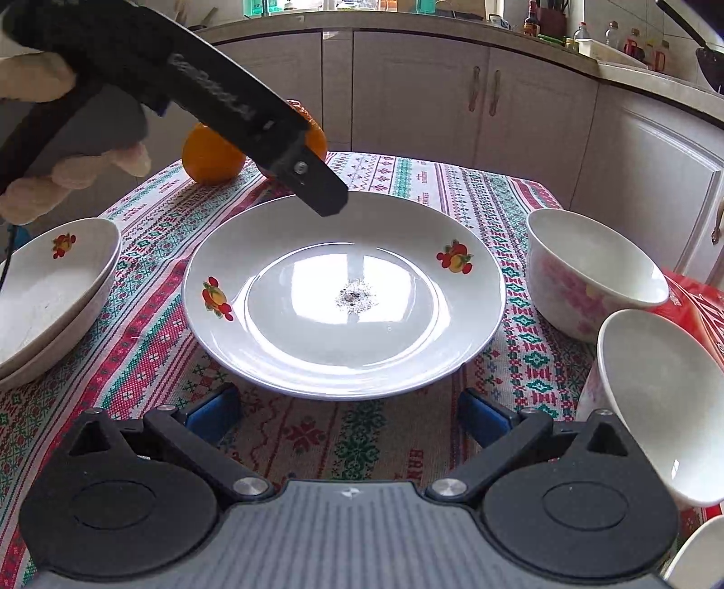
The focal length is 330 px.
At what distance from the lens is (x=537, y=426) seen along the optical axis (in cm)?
7.9

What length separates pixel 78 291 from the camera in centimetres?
21.4

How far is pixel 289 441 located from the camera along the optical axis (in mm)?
141

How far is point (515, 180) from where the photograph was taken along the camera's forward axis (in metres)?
0.416

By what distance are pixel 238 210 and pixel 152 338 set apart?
169 millimetres

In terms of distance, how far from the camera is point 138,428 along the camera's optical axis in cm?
8.0

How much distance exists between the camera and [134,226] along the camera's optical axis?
296 mm

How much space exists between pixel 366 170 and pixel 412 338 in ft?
0.916

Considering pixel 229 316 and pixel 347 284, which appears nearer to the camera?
pixel 229 316

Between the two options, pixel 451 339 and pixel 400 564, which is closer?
pixel 400 564

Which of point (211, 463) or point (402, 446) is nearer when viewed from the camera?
point (211, 463)

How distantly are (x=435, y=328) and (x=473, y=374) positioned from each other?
3.5cm

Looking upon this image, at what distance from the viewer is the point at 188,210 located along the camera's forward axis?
310 mm

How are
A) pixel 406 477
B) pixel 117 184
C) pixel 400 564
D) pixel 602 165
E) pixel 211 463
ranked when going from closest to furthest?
pixel 400 564 < pixel 211 463 < pixel 406 477 < pixel 602 165 < pixel 117 184

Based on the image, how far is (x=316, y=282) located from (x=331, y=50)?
890 mm

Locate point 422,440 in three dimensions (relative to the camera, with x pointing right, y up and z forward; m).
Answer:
(0.033, -0.059, 0.143)

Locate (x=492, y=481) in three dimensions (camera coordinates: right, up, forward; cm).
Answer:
(3.0, -3.6, 6.0)

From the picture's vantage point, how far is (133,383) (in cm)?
15.8

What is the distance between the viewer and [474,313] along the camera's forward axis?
17.6 cm

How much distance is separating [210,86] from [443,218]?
18.8 centimetres

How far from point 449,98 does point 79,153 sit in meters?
0.983

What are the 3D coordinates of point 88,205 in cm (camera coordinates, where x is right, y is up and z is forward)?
(-120.7, 48.4, 115.0)

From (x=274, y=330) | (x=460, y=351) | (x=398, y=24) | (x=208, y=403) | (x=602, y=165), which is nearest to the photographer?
(x=208, y=403)
